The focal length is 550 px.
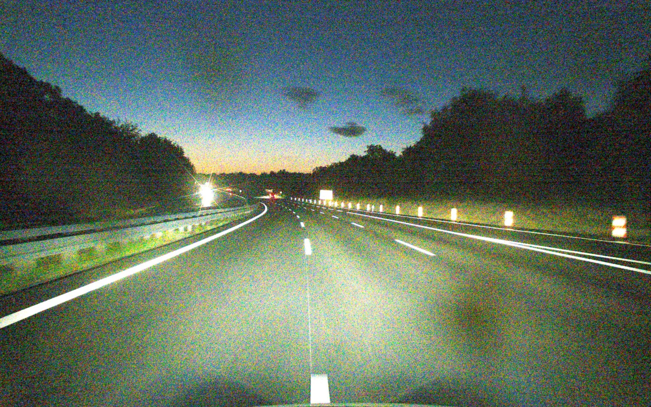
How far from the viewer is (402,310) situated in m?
7.88

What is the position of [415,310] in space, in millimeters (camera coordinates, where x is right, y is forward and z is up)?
(1226, 7931, -1523)

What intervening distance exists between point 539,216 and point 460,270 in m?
28.0

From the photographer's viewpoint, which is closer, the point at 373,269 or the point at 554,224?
the point at 373,269

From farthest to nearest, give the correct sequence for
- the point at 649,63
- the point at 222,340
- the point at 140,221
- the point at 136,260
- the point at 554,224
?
the point at 554,224 → the point at 649,63 → the point at 140,221 → the point at 136,260 → the point at 222,340

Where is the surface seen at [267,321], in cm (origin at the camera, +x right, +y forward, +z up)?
(-83, 712, -150)

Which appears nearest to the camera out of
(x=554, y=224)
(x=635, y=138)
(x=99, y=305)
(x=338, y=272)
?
(x=99, y=305)

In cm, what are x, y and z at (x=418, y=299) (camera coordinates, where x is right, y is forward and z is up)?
(142, 885, -153)

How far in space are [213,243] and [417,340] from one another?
49.6 ft

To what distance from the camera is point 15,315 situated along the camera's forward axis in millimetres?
7301

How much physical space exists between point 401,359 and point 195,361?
79.6 inches

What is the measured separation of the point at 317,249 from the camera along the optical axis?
17844mm

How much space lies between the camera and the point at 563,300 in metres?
8.73

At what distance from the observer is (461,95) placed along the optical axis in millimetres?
60858

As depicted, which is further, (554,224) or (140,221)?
(554,224)

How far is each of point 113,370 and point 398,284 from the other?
6.46m

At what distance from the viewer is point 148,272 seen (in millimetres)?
11715

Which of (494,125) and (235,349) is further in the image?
(494,125)

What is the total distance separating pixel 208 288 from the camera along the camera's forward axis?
32.1 ft

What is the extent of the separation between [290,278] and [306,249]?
6.55 metres

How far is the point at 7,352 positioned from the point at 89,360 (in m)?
0.99

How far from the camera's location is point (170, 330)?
21.7 feet

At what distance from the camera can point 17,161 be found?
189 feet
